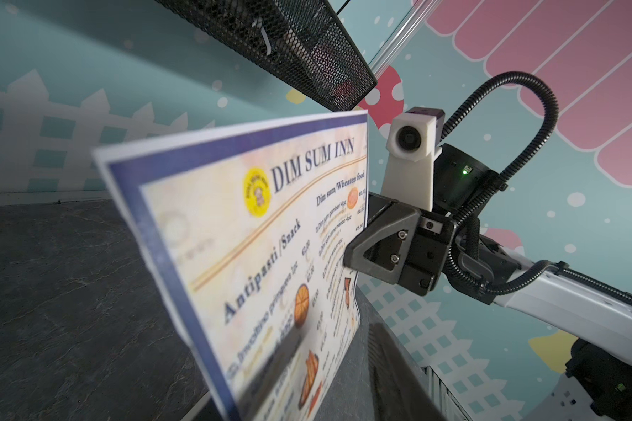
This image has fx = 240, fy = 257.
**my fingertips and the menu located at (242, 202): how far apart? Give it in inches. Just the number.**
2.6

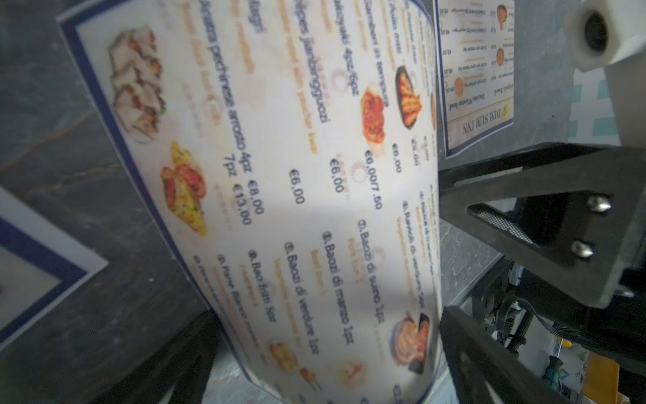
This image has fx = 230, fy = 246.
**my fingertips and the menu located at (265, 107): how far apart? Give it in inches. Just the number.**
3.2

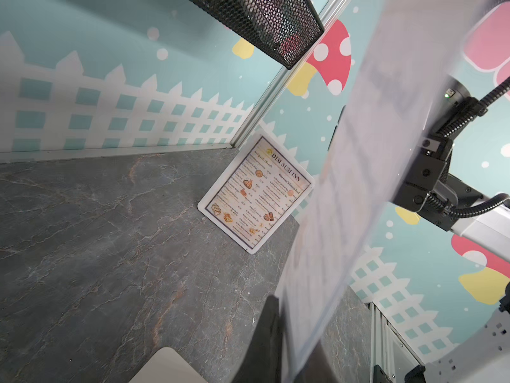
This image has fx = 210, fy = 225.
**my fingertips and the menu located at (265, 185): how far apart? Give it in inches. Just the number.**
14.7

